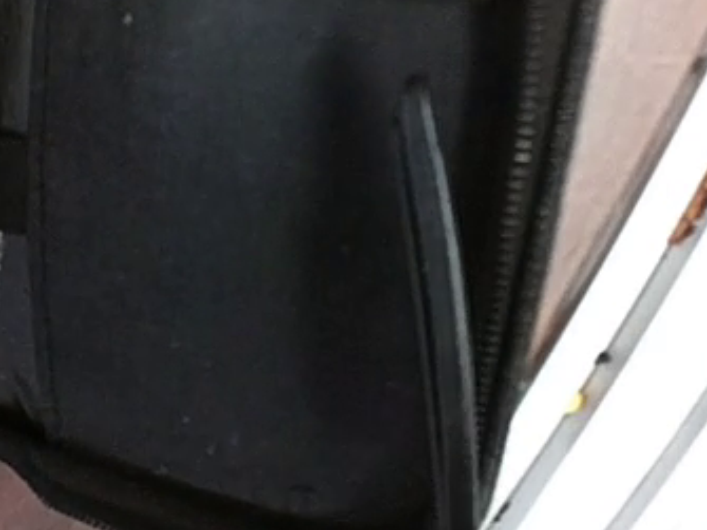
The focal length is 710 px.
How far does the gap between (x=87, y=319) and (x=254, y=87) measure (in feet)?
0.173

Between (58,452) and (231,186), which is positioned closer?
(231,186)

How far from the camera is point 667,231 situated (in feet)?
0.433

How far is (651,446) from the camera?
150 millimetres

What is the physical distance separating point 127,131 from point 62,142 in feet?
0.043

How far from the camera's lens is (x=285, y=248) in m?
0.113

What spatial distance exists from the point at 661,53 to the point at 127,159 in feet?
0.317

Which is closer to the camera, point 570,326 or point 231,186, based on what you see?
point 231,186

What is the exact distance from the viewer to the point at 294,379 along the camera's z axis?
12.1cm

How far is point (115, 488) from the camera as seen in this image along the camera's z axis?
13.2cm

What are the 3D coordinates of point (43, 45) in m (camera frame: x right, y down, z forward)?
(-0.052, -0.035, 0.107)

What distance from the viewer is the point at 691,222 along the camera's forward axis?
13.2 cm

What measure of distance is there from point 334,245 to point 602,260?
0.057 metres

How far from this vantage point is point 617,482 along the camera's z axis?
154 mm

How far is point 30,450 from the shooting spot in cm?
13.4

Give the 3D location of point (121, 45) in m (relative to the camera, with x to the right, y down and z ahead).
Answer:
(-0.037, -0.034, 0.104)

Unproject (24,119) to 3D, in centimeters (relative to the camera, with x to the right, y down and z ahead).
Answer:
(-5.7, -2.4, 11.2)

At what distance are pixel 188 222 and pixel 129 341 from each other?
26 mm

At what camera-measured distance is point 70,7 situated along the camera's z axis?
10.4cm

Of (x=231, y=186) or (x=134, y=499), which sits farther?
(x=134, y=499)
